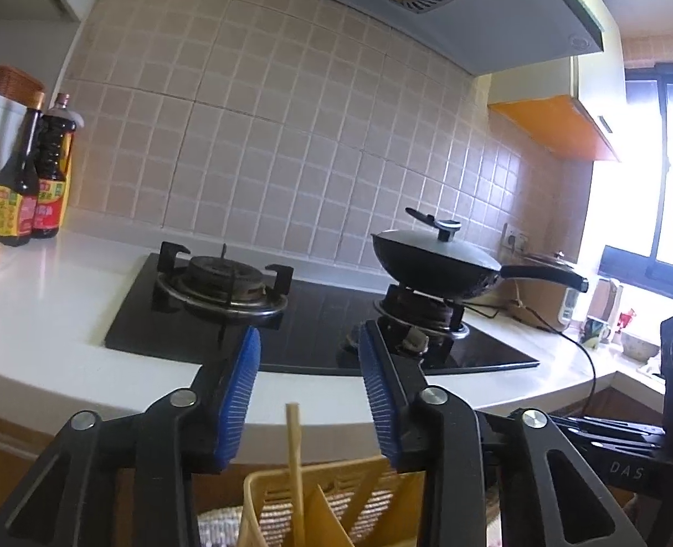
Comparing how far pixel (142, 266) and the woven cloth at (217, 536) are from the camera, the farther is pixel (142, 266).
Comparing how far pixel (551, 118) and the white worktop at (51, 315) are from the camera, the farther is pixel (551, 118).
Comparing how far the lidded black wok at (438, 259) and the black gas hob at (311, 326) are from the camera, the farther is the lidded black wok.
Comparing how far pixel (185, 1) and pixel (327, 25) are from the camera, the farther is pixel (327, 25).
